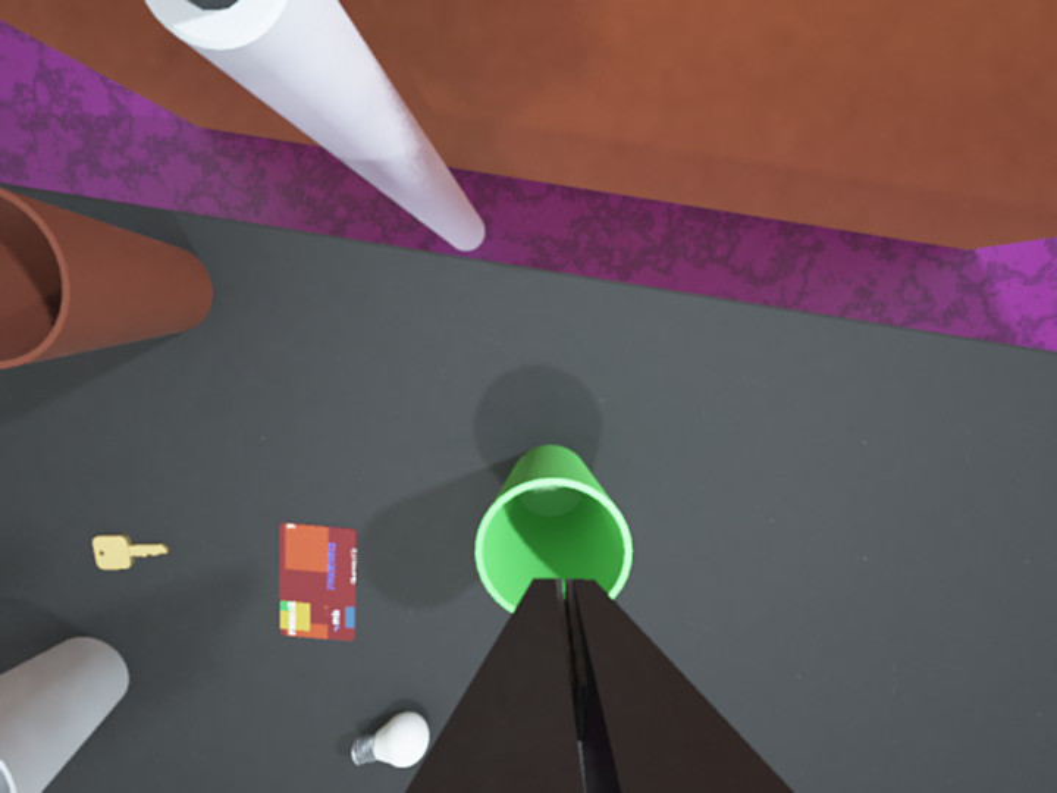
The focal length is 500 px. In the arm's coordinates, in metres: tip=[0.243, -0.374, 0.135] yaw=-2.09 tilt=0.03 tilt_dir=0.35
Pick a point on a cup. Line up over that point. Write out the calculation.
Cup: at (551, 529)
Going straight down, the gripper lands at: (549, 421)
Error right in the picture ≈ 0.003 m
Error up in the picture ≈ -0.066 m
Picture right, in the arm's axes = (cos(yaw), sin(yaw)) = (cos(-2.09), sin(-2.09)) = (-0.496, -0.868)
Picture up, in the arm's axes = (-sin(yaw), cos(yaw)) = (0.868, -0.496)
Move = error right · picture right + error up · picture up = 0.003 · (-0.496, -0.868) + (-0.066) · (0.868, -0.496) = (-0.059, 0.030) m
Target = tip + move = (0.243, -0.374) + (-0.059, 0.030) = (0.184, -0.344) m
Distance to move = √((-0.059)² + 0.030²) = 0.066 m
Already lined up (within 0.02 m)? 0.066 ≥ 0.02, so no
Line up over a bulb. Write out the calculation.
Bulb: at (394, 742)
Going straight down, the gripper lands at: (549, 421)
Error right in the picture ≈ -0.098 m
Error up in the picture ≈ -0.221 m
Picture right, in the arm's axes = (cos(yaw), sin(yaw)) = (cos(-2.09), sin(-2.09)) = (-0.496, -0.868)
Picture up, in the arm's axes = (-sin(yaw), cos(yaw)) = (0.868, -0.496)
Move = error right · picture right + error up · picture up = -0.098 · (-0.496, -0.868) + (-0.221) · (0.868, -0.496) = (-0.143, 0.195) m
Target = tip + move = (0.243, -0.374) + (-0.143, 0.195) = (0.100, -0.179) m
Distance to move = √((-0.143)² + 0.195²) = 0.242 m
Already lined up (within 0.02 m)? 0.242 ≥ 0.02, so no
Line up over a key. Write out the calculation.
Key: at (122, 551)
Going straight down, the gripper lands at: (549, 421)
Error right in the picture ≈ -0.297 m
Error up in the picture ≈ -0.103 m
Picture right, in the arm's axes = (cos(yaw), sin(yaw)) = (cos(-2.09), sin(-2.09)) = (-0.496, -0.868)
Picture up, in the arm's axes = (-sin(yaw), cos(yaw)) = (0.868, -0.496)
Move = error right · picture right + error up · picture up = -0.297 · (-0.496, -0.868) + (-0.103) · (0.868, -0.496) = (0.058, 0.309) m
Target = tip + move = (0.243, -0.374) + (0.058, 0.309) = (0.301, -0.065) m
Distance to move = √(0.058² + 0.309²) = 0.314 m
Already lined up (within 0.02 m)? 0.314 ≥ 0.02, so no
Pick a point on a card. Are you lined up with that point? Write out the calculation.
Card: at (317, 580)
Going straight down, the gripper lands at: (549, 421)
Error right in the picture ≈ -0.160 m
Error up in the picture ≈ -0.120 m
Picture right, in the arm's axes = (cos(yaw), sin(yaw)) = (cos(-2.09), sin(-2.09)) = (-0.496, -0.868)
Picture up, in the arm's axes = (-sin(yaw), cos(yaw)) = (0.868, -0.496)
Move = error right · picture right + error up · picture up = -0.160 · (-0.496, -0.868) + (-0.120) · (0.868, -0.496) = (-0.025, 0.198) m
Target = tip + move = (0.243, -0.374) + (-0.025, 0.198) = (0.218, -0.176) m
Distance to move = √((-0.025)² + 0.198²) = 0.200 m
Lined up (within 0.02 m)? 0.200 ≥ 0.02, so no
